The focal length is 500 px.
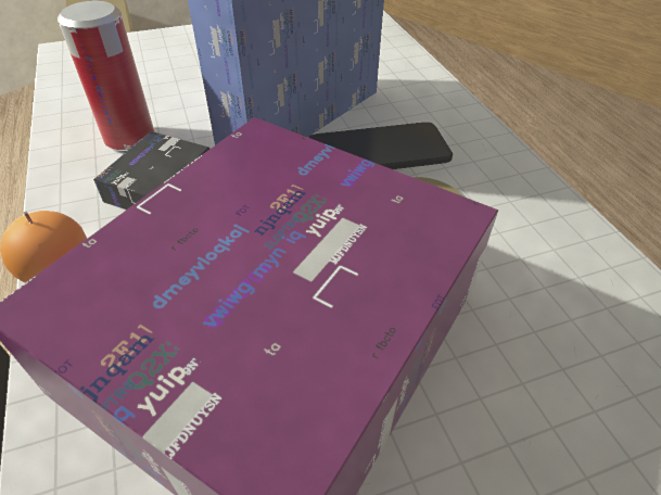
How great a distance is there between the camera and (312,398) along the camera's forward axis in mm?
239

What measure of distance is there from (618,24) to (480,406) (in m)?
2.54

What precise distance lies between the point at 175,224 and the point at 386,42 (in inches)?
20.10

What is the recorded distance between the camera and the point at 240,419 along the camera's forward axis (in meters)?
0.23

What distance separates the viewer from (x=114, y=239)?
31.2 centimetres

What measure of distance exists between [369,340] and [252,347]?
0.200ft

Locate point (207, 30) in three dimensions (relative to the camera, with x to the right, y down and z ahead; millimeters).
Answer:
(-103, -182, 425)

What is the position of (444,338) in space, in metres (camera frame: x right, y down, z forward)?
(0.083, 0.066, 0.366)

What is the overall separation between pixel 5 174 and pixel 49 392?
199.0 cm

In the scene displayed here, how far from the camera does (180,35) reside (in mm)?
724

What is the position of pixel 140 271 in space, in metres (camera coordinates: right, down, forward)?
(-0.111, 0.014, 0.294)

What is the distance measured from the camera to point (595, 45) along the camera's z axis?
93.74 inches

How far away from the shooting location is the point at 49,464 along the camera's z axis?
1.000 feet

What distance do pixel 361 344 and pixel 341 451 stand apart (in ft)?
0.19

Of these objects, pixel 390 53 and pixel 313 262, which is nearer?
pixel 313 262

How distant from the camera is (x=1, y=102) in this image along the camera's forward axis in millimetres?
2308

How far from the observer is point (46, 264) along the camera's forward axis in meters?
0.37

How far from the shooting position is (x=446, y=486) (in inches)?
11.72

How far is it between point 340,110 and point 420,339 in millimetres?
371
